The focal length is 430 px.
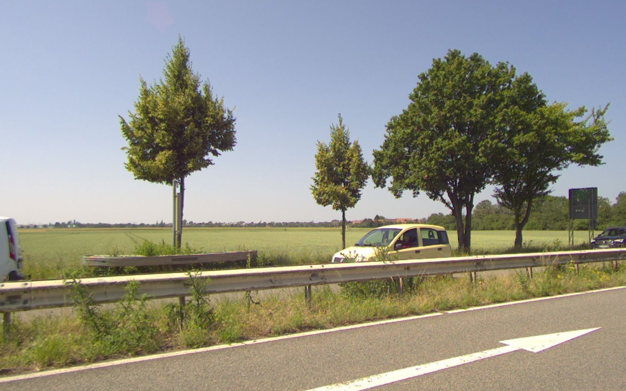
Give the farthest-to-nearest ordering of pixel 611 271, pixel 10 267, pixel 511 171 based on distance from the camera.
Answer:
pixel 511 171
pixel 611 271
pixel 10 267

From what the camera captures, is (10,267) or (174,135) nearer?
(10,267)

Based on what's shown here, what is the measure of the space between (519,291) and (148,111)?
1694 cm

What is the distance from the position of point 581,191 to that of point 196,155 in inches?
1152

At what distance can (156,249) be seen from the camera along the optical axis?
15.0 meters

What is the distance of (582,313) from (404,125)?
82.3 feet

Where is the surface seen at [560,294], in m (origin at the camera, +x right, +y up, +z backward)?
(4.71, -1.82, -8.21)

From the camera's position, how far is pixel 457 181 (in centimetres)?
2935

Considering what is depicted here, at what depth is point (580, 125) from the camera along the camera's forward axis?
29.5m

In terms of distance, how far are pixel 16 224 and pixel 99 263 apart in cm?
479

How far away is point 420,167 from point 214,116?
13.2 m

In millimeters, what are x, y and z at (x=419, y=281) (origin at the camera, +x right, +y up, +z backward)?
(2060, -1609, -8265)

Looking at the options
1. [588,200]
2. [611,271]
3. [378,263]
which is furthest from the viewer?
[588,200]

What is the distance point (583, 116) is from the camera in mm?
30139

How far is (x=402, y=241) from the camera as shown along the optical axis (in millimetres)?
11412

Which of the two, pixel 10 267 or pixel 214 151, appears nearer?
pixel 10 267

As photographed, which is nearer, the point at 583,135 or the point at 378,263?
the point at 378,263

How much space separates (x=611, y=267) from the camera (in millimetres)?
11384

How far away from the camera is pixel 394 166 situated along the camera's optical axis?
95.4 ft

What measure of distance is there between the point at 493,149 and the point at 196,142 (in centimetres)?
1779

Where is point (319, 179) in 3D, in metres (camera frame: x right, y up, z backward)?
(0.39, 0.93, -25.46)

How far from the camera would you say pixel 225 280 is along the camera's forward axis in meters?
5.97

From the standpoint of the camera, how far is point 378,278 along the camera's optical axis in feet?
26.6
